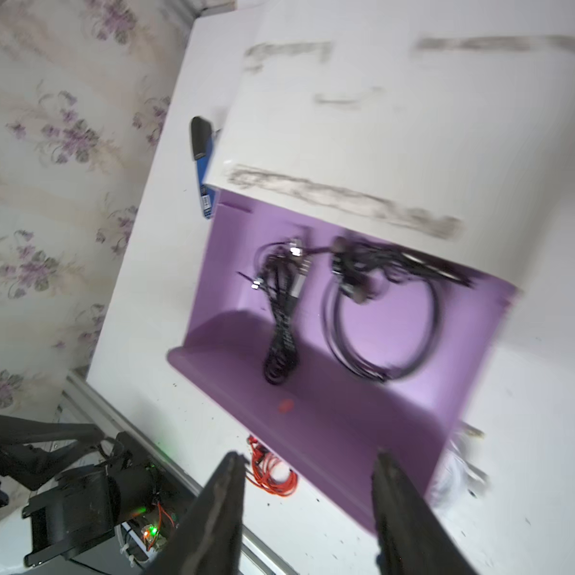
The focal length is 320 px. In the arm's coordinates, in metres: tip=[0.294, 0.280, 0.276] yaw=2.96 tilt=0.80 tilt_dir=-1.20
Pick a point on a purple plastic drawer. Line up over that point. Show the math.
Purple plastic drawer: pixel (349, 418)
Where the gripper would land: (398, 408)
Gap right in the image ~ -0.034 m
Gap up in the image ~ -0.009 m
Image right, in the arm's axes = (cos(yaw), sin(yaw)) = (cos(2.96), sin(2.96)) = (-0.984, 0.181)
Image up, in the arm's axes = (-sin(yaw), cos(yaw)) = (-0.181, -0.984)
Move = gap right * image right + gap up * image up = -0.034 * (-0.984, 0.181) + (-0.009) * (-0.181, -0.984) = (0.035, 0.003) m
New position = tip + move = (0.294, 0.280) + (0.035, 0.003) = (0.329, 0.283) m
Distance to move = sqrt(0.035**2 + 0.003**2) = 0.035 m
Lined up to begin with (within 0.02 m)? 0.035 >= 0.02, so no
